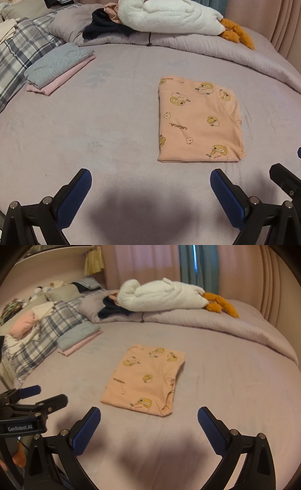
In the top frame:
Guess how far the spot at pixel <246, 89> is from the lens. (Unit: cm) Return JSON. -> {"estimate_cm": 41.4}
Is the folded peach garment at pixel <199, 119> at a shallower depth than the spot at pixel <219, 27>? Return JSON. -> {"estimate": true}
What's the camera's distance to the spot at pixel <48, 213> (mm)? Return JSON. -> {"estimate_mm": 51}
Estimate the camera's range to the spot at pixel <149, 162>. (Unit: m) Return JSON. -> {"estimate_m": 0.245}
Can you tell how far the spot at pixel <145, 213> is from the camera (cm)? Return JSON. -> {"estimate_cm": 18.7}
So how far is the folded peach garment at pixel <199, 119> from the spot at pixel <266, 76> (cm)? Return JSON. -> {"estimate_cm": 59.0}
